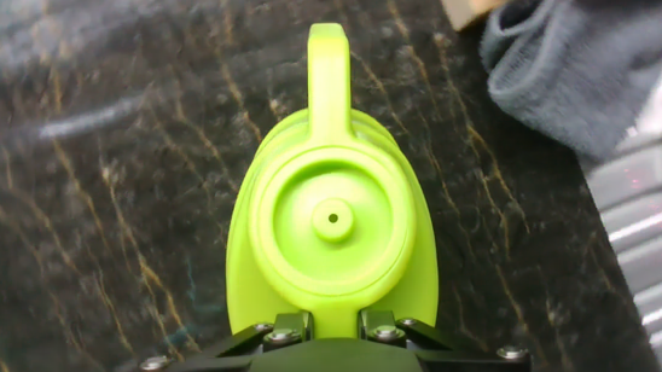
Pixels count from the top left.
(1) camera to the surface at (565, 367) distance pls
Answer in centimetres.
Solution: 47.2 cm.
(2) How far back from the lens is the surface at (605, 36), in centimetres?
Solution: 41.8 cm.
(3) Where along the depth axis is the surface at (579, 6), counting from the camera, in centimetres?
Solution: 40.5 cm.
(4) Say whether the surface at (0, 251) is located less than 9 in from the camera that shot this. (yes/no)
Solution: No.
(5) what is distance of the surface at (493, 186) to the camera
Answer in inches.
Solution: 18.2 in.
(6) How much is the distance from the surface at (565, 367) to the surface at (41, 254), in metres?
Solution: 0.454 m.
